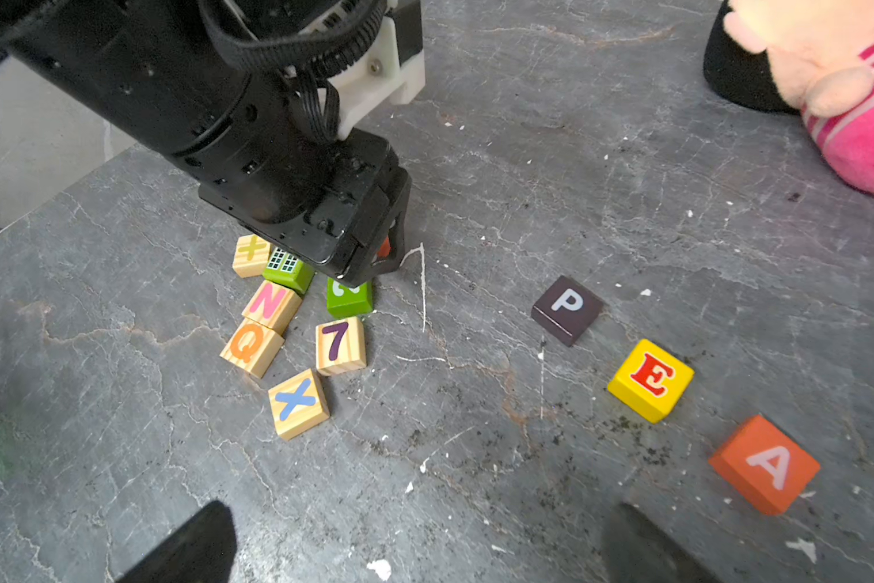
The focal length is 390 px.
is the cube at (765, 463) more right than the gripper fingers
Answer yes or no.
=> yes
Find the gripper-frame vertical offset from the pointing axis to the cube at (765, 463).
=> down by 2.3 in
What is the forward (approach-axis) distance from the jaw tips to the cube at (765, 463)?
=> 2.7 in
